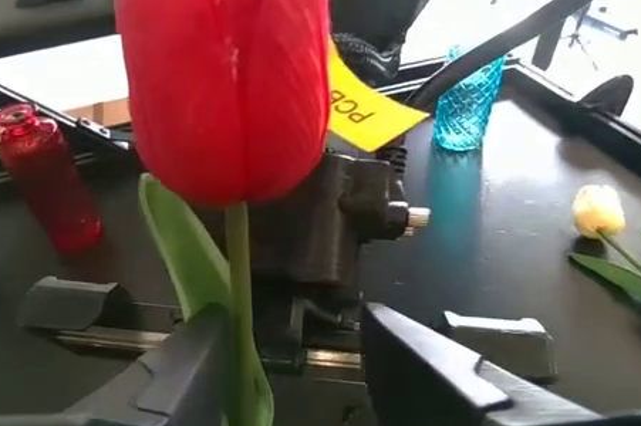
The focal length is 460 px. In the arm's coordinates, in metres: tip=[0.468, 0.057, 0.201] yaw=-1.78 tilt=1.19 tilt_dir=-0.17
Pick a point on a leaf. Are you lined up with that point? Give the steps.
Leaf: at (202, 294)
Spot straight below the gripper: (305, 320)
Error right in the picture ~ -0.022 m
Error up in the picture ~ -0.001 m
Picture right, in the arm's axes = (cos(yaw), sin(yaw)) = (cos(-1.78), sin(-1.78)) = (-0.208, -0.978)
Picture up, in the arm's axes = (-sin(yaw), cos(yaw)) = (0.978, -0.208)
Move = error right * picture right + error up * picture up = -0.022 * (-0.208, -0.978) + (-0.001) * (0.978, -0.208) = (0.004, 0.022) m
Goal = tip + move = (0.468, 0.057) + (0.004, 0.022) = (0.472, 0.079) m
Length of the move = sqrt(0.004**2 + 0.022**2) = 0.022 m
Lined up (within 0.02 m)? 0.022 >= 0.02, so no
